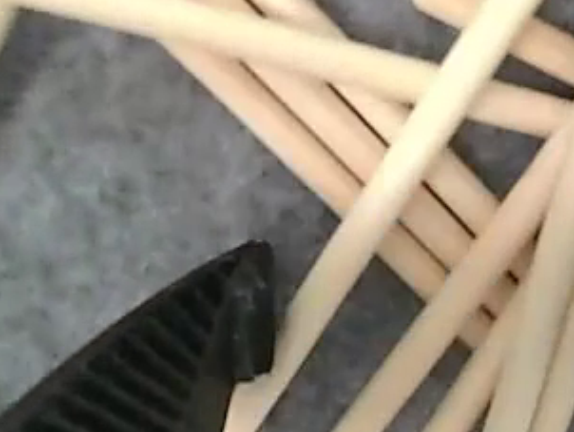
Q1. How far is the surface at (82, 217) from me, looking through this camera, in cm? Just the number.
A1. 12.4

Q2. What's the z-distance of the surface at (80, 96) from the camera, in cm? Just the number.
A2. 11.6

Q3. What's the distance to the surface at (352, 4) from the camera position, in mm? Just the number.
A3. 110

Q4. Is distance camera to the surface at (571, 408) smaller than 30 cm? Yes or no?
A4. Yes

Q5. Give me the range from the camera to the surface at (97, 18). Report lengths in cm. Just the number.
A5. 10.0

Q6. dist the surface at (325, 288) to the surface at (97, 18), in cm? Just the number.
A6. 4.5

